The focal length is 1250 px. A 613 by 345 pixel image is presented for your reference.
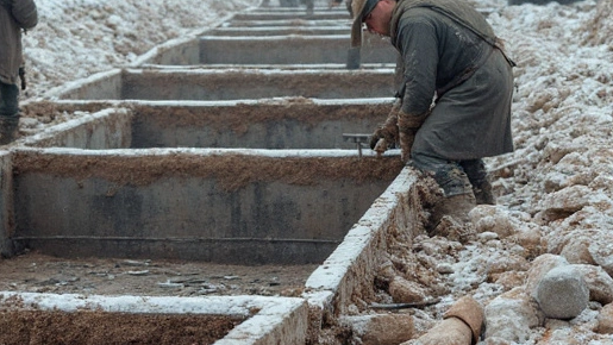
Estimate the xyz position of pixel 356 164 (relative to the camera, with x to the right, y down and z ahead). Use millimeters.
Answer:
(286, -46, 7270)

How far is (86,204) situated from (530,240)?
2.91m

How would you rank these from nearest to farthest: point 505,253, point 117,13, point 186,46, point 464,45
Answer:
point 505,253
point 464,45
point 186,46
point 117,13

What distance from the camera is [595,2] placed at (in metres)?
17.3

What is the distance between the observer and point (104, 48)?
1540cm

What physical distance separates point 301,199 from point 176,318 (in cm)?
325

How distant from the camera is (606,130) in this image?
782cm

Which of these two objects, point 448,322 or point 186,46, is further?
point 186,46

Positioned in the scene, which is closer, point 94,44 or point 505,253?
point 505,253

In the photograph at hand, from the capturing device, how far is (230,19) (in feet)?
62.5

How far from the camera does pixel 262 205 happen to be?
24.3ft

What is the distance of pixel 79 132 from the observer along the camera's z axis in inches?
327

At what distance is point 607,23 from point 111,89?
18.5ft

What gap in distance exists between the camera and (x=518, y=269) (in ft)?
17.4

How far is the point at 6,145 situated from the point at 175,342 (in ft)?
14.3

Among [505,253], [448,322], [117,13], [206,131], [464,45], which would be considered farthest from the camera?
[117,13]

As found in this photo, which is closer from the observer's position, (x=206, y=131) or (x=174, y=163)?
(x=174, y=163)

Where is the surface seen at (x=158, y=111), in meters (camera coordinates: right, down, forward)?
(-1.10, -0.46, 9.29)

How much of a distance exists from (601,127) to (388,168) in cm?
156

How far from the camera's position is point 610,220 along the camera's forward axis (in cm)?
573

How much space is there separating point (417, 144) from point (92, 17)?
1080 centimetres

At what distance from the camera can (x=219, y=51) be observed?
14.5m

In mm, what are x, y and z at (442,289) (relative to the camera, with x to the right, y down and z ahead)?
(568, 492, 5341)
